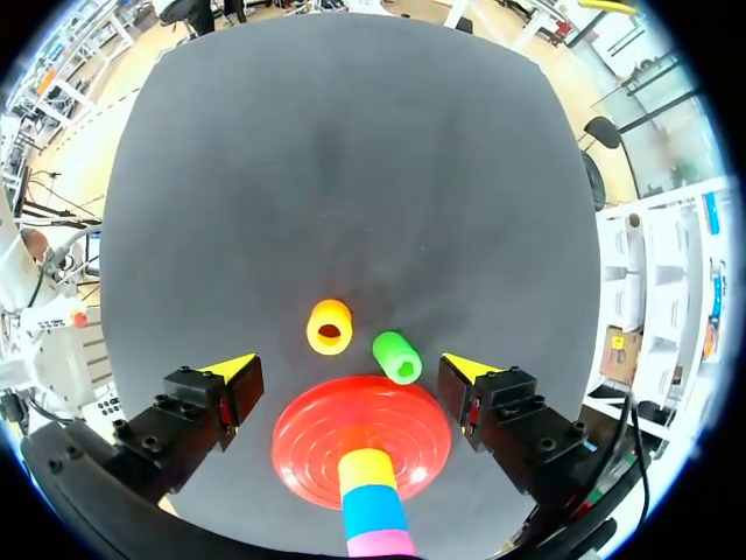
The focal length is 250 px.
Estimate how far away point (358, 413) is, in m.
0.172
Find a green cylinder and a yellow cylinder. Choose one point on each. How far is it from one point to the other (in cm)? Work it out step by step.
Green cylinder: at (396, 356), depth ≈ 14.9 cm
Yellow cylinder: at (367, 470), depth ≈ 14.4 cm
Difference in the image plane ≈ 10.1 cm
Depth difference = 14.9 - 14.4 = 0.5 cm
Distance = √(difference in the image plane² + depth difference²) = √(10.1² + 0.5²) = 10.1 cm
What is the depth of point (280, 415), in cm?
18.8
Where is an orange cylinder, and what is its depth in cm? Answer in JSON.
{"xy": [329, 328], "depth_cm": 15.6}
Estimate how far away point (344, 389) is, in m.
0.180
